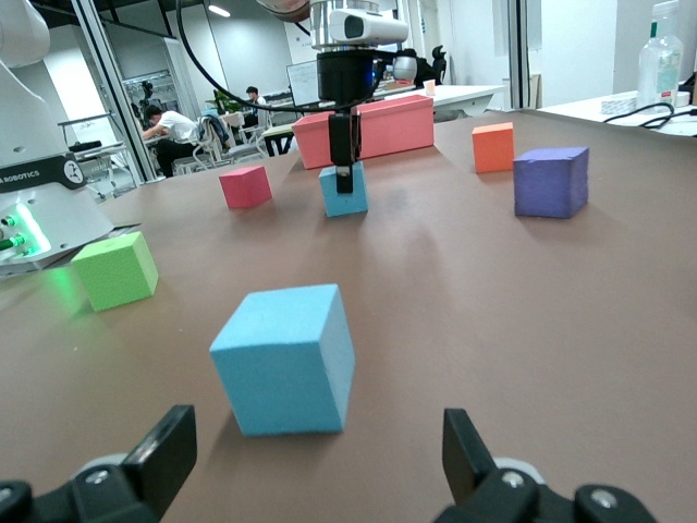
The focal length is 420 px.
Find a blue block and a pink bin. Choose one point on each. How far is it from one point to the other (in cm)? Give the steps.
Blue block: pixel (281, 354), depth ≈ 21.1 cm
Pink bin: pixel (395, 125), depth ≈ 93.8 cm
Gap across the image ≈ 37.6 cm
Depth gap = 93.8 - 21.1 = 72.7 cm
Total distance = √(gap across the image² + depth gap²) = √(37.6² + 72.7²) = 81.8 cm
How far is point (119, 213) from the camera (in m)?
0.94
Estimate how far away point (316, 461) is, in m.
0.21
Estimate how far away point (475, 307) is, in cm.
31.3
